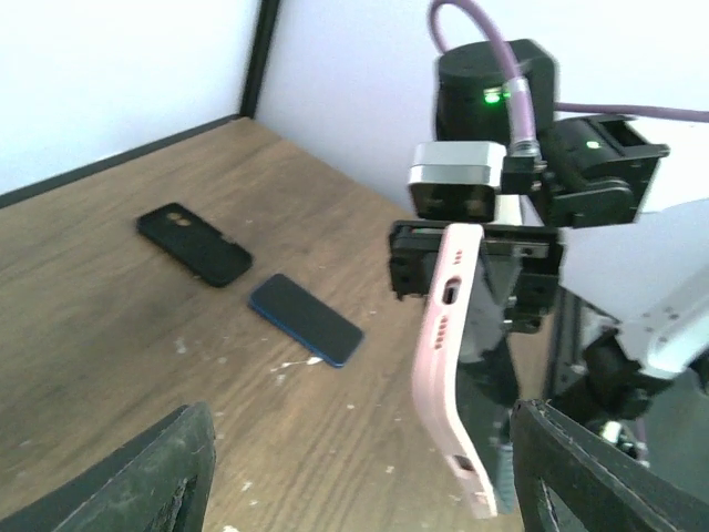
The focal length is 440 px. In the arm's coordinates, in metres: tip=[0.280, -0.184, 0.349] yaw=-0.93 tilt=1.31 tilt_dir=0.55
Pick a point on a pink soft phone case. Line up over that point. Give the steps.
Pink soft phone case: at (444, 318)
Going straight down, the gripper lands: below the image
Error right in the image ~ 0.026 m
Error up in the image ~ 0.038 m
Image right, in the arm's axes = (cos(yaw), sin(yaw)) = (cos(-0.93), sin(-0.93)) = (0.598, -0.802)
Image up, in the arm's axes = (-sin(yaw), cos(yaw)) = (0.802, 0.598)
Move = error right * image right + error up * image up = 0.026 * (0.598, -0.802) + 0.038 * (0.802, 0.598) = (0.046, 0.002) m
New position = tip + move = (0.280, -0.184) + (0.046, 0.002) = (0.326, -0.182) m
Length of the move = sqrt(0.046**2 + 0.002**2) = 0.046 m
Lined up before moving (within 0.02 m)? 0.046 >= 0.02, so no
